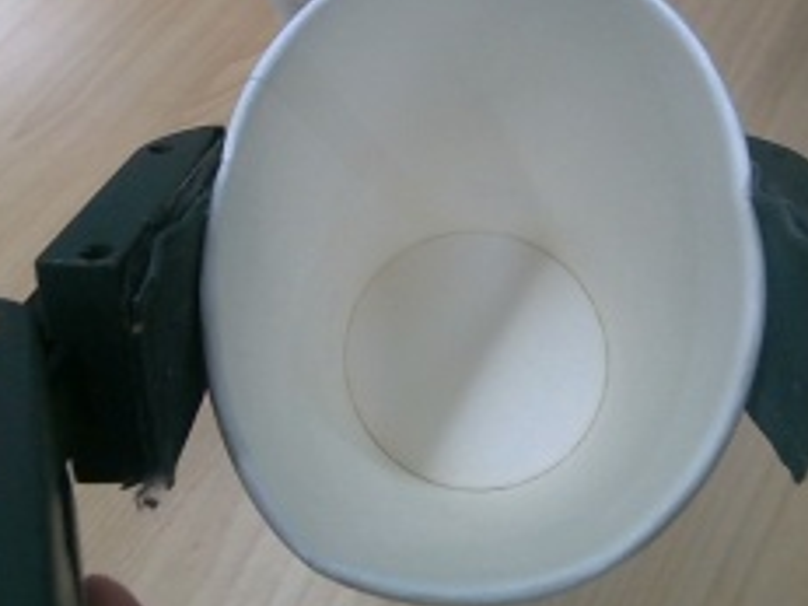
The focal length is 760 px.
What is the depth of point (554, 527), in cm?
9.0
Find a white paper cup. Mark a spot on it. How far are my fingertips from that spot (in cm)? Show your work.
Where the fingertips would meet: pixel (480, 206), depth ≈ 11.2 cm
White paper cup: pixel (480, 281), depth ≈ 14.1 cm
Forward = object depth - fingertip depth = 14.1 - 11.2 = 2.9 cm
Right of the fingertips ≈ 0.3 cm
Down from the fingertips ≈ 1.4 cm
Straight-line distance = √(forward² + right² + down²) = √(2.9² + 0.3² + 1.4²) = 3.2 cm
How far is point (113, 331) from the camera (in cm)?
7.4
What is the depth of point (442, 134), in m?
0.13
